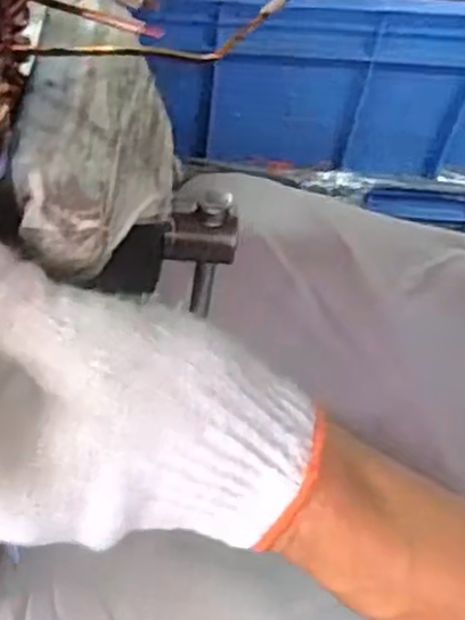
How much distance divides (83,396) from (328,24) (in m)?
0.588

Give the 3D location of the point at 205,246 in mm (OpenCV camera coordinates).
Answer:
(-11, -23, 303)

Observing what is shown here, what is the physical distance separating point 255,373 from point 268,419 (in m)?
0.015

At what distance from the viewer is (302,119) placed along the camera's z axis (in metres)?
0.798

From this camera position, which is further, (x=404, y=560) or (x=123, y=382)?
(x=404, y=560)

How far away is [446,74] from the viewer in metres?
0.756

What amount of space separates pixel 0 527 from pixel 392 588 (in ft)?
0.402

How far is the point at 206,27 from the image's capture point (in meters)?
0.715

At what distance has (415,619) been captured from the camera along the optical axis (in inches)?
9.61

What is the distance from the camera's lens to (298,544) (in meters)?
0.237

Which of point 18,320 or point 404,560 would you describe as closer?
point 18,320

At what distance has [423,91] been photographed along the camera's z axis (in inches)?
30.30

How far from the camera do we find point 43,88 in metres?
0.247

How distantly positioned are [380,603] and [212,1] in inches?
22.59

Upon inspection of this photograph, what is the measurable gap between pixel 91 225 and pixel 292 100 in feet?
1.923

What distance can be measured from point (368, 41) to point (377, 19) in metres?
0.021

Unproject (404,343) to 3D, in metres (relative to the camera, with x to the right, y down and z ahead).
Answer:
(0.110, 0.024, 0.525)

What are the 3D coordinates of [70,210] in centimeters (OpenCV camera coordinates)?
(-4.8, -2.8, 22.6)

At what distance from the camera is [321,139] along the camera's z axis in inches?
32.09

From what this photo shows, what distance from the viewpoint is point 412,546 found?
24.3cm
